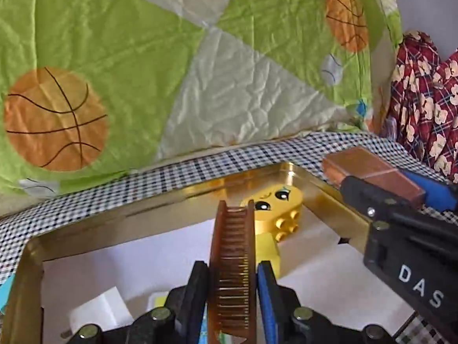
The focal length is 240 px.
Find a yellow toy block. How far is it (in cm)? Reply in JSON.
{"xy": [277, 204], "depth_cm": 21.1}
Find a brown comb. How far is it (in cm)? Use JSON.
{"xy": [233, 268], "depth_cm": 12.3}
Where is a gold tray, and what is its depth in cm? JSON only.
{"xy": [189, 205], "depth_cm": 23.3}
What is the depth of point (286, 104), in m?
0.393
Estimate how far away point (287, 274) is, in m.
0.185
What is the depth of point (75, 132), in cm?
26.5
